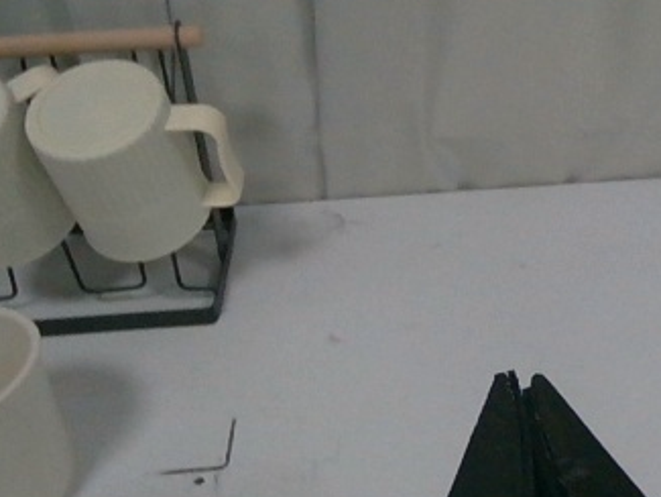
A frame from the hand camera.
Query: I'd like the distance from the camera to the spot at pixel x=495, y=275. Give it in inches.
Result: 22.0
Query: Estimate depth: the spot at pixel x=297, y=241. Give it in inches.
Result: 24.4
Query: i need the depth for the spot at pixel x=259, y=45
Give it in inches.
Result: 22.3
Query: Say the depth of the spot at pixel x=322, y=1. Give it in inches.
Result: 21.2
Query: From the camera, how far is the spot at pixel x=381, y=475 in inches?
Result: 16.7
Query: depth from camera for the spot at pixel x=145, y=113
Give it in inches.
Result: 17.6
